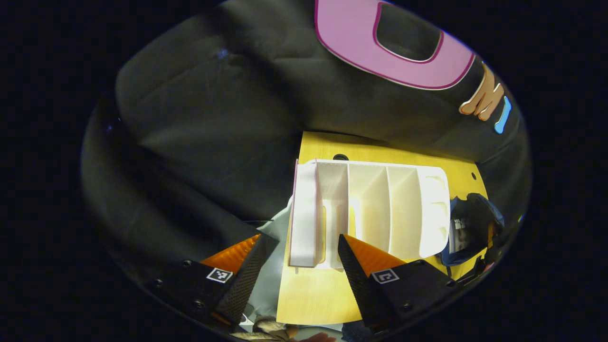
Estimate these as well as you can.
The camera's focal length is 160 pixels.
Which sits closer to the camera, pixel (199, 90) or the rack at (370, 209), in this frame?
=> It looks like pixel (199, 90) is nearer.
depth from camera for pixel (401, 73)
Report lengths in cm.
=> I'd estimate 20.5 cm.
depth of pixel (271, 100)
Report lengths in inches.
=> About 13.1 in.
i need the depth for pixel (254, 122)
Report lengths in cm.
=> 35.2 cm from the camera.
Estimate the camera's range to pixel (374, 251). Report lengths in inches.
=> About 3.9 in.
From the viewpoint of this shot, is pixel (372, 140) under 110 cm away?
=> yes
